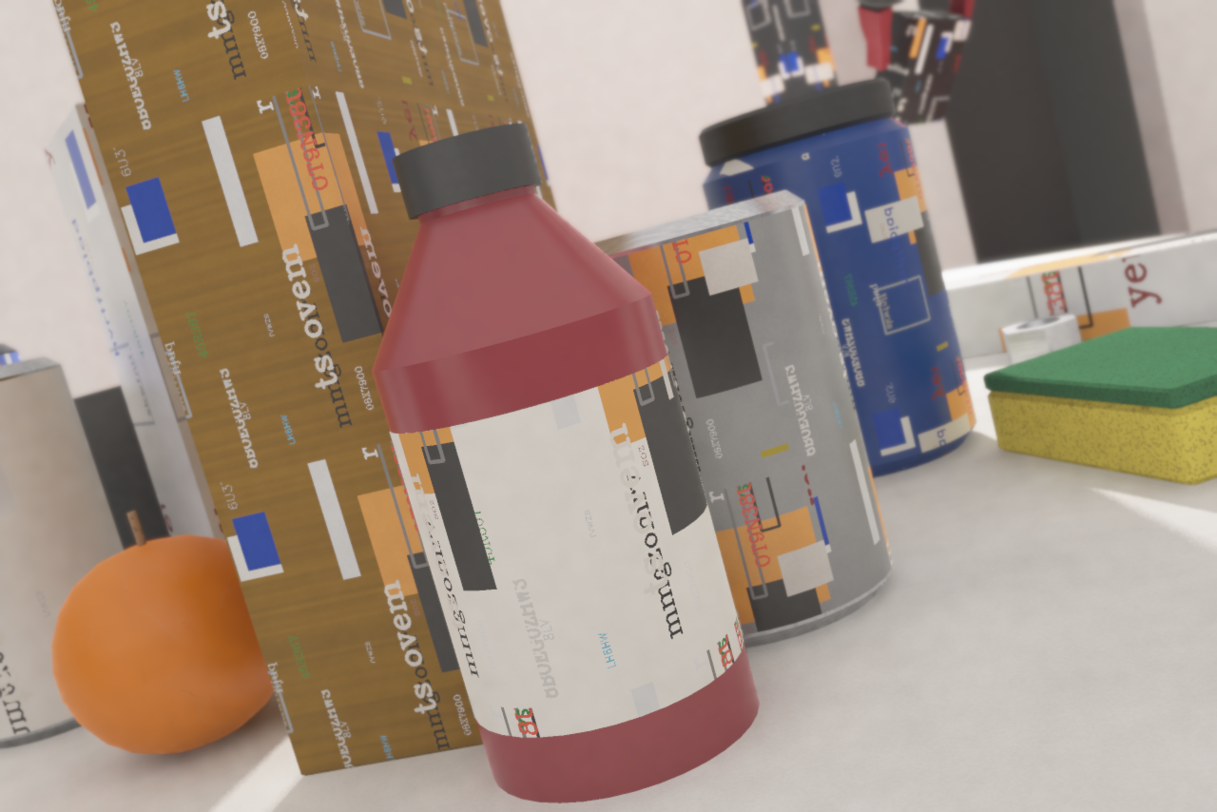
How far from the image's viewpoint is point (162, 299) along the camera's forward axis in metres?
0.289

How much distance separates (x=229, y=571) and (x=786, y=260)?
177 mm

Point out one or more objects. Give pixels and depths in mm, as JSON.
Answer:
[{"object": "sponge", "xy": [1116, 403], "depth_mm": 364}, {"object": "nut", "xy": [1040, 337], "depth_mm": 567}]

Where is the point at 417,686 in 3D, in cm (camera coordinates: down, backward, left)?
(6.8, -29.5, 4.6)

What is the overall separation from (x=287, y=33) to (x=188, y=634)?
16.0 cm

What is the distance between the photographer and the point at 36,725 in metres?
0.397

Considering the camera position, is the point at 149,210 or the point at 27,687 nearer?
the point at 149,210

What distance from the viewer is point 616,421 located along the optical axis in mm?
244

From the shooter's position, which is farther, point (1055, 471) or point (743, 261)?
point (1055, 471)

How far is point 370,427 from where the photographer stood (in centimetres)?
28.5

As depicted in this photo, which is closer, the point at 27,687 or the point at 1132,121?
the point at 27,687

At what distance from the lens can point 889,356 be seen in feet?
1.425

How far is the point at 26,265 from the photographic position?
493.2 centimetres

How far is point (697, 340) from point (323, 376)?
90 mm

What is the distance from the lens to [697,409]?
0.299 m

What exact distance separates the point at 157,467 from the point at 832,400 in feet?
0.872

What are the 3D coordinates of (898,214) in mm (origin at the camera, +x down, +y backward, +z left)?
(-68, -434, -104)

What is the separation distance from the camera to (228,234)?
0.283m
